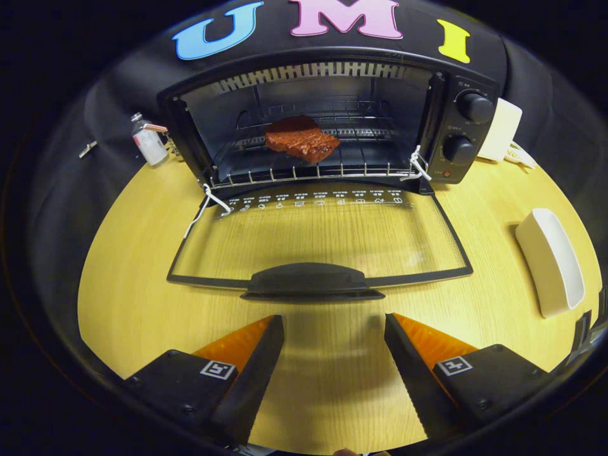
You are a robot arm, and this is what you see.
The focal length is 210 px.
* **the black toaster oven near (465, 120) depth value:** 128 millimetres
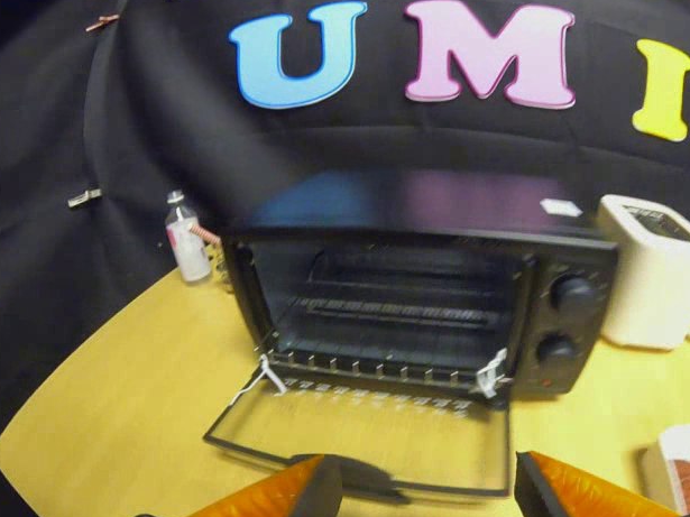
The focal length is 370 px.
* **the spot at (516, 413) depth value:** 287 millimetres
